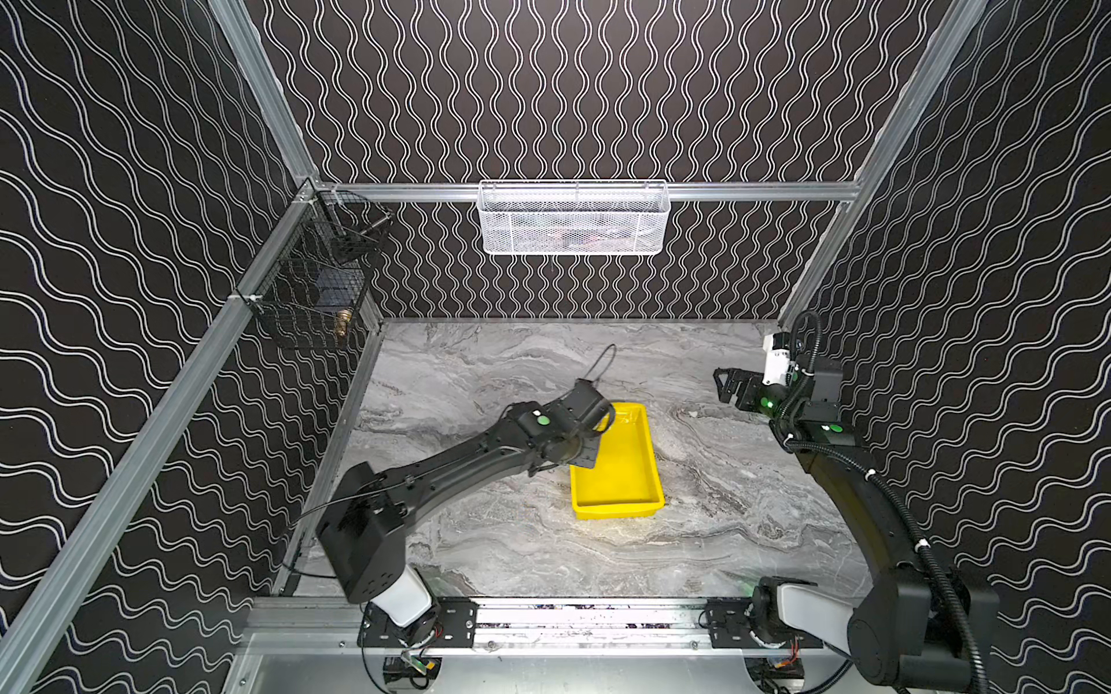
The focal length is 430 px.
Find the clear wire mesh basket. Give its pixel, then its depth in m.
(543, 213), 0.609 m
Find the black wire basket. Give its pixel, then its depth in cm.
(313, 294), 94.0 cm
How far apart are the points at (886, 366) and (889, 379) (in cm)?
2.7
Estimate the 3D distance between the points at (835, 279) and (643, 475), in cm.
68.5
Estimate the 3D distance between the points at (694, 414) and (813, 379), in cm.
43.9
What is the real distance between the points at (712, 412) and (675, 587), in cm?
41.4
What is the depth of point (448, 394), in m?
1.08
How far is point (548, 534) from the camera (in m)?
0.86
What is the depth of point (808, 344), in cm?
118.7
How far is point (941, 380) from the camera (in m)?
0.74
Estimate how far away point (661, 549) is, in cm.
84.4
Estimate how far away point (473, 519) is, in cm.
88.1
